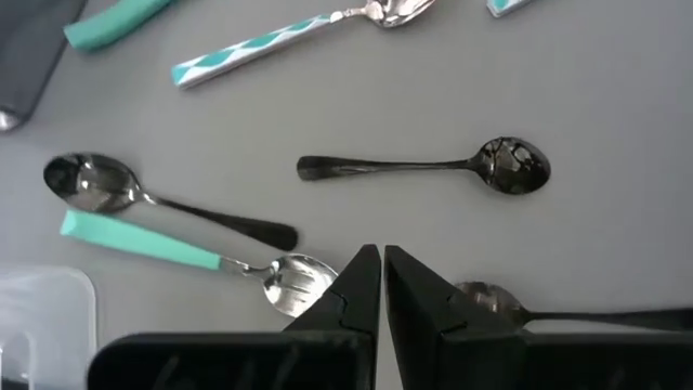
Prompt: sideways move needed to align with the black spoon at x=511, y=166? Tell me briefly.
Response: It comes to 0.10 m right.

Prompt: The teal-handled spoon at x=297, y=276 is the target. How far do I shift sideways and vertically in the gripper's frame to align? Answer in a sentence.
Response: It's 0.04 m left and 0.07 m down in the gripper's frame.

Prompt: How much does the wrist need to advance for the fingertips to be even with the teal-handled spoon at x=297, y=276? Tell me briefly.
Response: 0.09 m more.

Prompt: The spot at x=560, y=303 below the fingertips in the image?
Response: Yes.

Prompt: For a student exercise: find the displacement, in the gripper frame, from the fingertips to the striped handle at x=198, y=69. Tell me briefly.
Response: Should be 0.12 m left, 0.06 m up and 0.16 m forward.

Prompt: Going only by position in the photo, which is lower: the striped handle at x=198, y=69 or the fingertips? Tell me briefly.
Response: The fingertips are lower in the photo.

